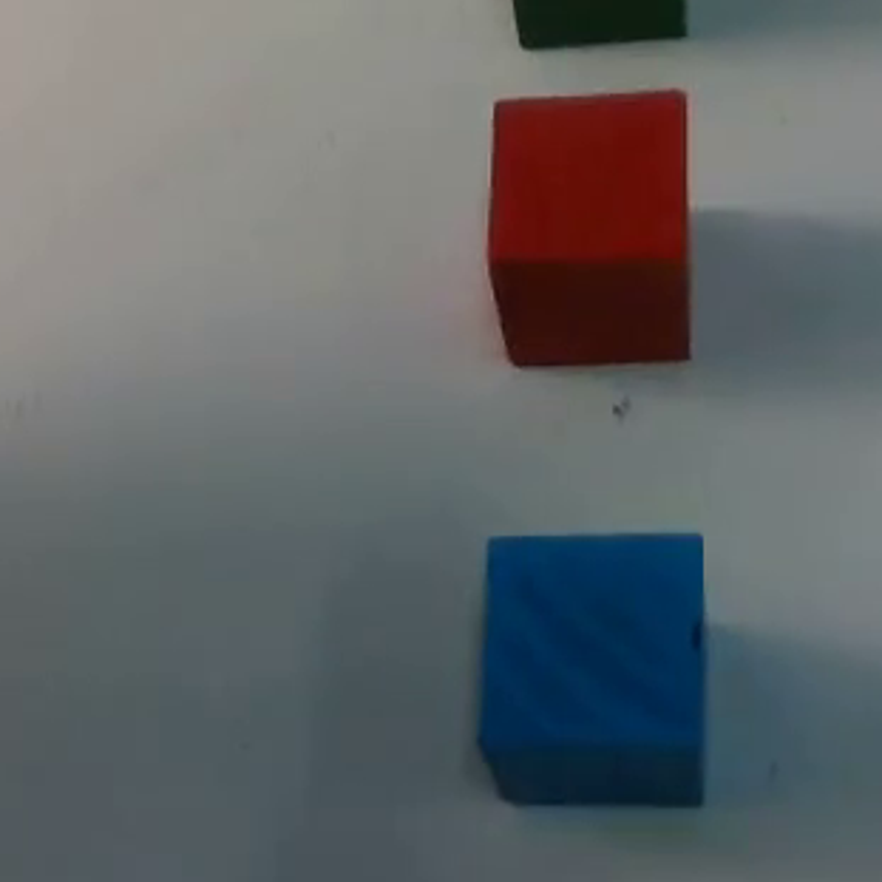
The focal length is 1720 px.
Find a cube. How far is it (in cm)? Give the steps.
Location: (596, 622)
Opposite edges: (592, 537), (592, 804)
Apparent span = 804 - 537 = 267 px
Actual span ~ 6.4 cm
Depth = focal length * actual span / apparent span = 1720 * 6.4 / 267 = 41.2 cm
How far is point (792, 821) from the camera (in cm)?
40.7
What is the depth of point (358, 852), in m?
0.423
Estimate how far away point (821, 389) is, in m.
0.453
